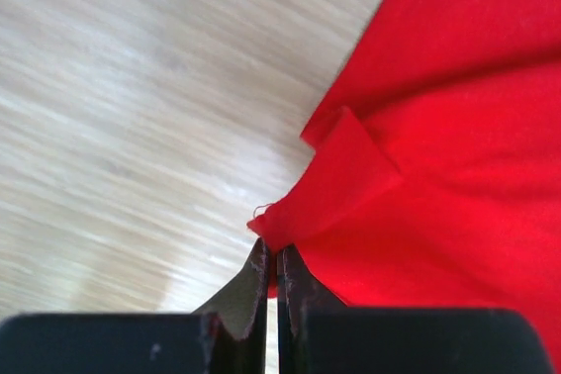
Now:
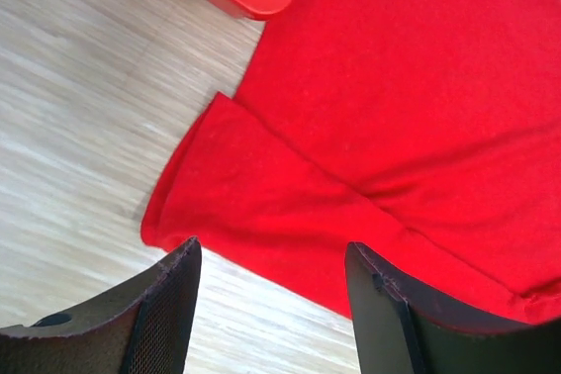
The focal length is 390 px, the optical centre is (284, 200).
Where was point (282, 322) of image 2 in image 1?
hidden
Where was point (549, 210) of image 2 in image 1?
out of view
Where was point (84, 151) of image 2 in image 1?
[52, 92]
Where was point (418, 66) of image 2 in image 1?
out of view
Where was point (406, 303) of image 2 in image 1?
on the gripper
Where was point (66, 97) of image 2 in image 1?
[11, 15]
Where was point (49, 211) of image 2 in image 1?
[29, 166]
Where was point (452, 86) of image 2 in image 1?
out of view
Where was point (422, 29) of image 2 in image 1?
out of view
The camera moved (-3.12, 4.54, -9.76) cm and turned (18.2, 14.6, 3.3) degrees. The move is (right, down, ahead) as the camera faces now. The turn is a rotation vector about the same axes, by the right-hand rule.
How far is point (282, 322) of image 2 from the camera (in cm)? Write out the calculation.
Same point in image 1: hidden, so can't triangulate
Estimated depth ~ 32.9 cm
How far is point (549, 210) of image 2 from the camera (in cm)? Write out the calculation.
Same point in image 1: out of view, so can't triangulate
Estimated depth ~ 39.2 cm
